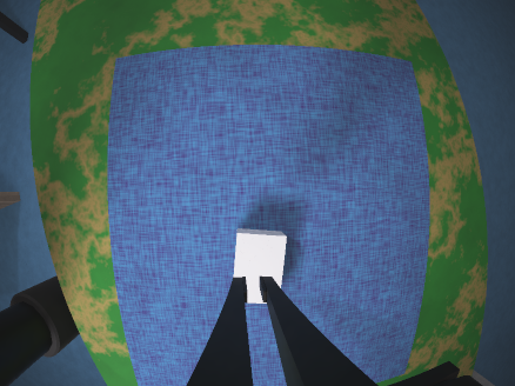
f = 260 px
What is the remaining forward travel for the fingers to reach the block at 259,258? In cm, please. 5 centimetres.
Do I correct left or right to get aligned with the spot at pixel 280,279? Right, no doubt.
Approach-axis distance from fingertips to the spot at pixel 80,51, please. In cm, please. It's 8 centimetres.
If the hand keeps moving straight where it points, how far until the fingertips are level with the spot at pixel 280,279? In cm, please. Roughly 5 centimetres.
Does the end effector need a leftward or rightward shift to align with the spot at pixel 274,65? Easy: right.
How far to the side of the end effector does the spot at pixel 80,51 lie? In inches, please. Should be 8 inches left.
